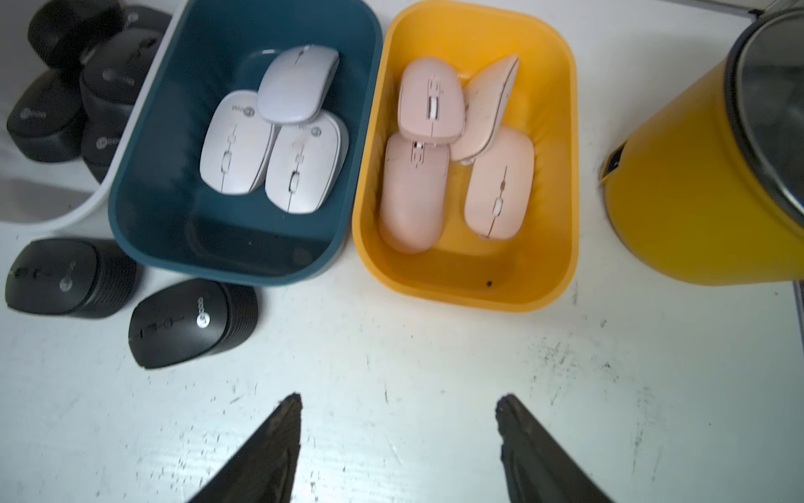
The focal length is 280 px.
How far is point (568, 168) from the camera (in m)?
0.223
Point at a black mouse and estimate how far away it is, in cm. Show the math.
Position in the image: (197, 318)
Opposite edges: (182, 282), (202, 355)
Apparent span = √((202 − 182)² + (355 − 282)²) = 76 px
True span ≈ 5.5 cm
Distance from the camera = focal length × true span / apparent span = 280 × 5.5 / 76 = 20.3 cm
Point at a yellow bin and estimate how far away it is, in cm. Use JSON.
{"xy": [704, 175], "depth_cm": 18.9}
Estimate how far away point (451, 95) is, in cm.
24.1
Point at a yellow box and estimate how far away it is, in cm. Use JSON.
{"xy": [515, 275], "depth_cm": 25.6}
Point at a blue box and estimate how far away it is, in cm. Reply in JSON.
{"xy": [188, 229], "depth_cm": 24.7}
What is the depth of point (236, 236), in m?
0.254
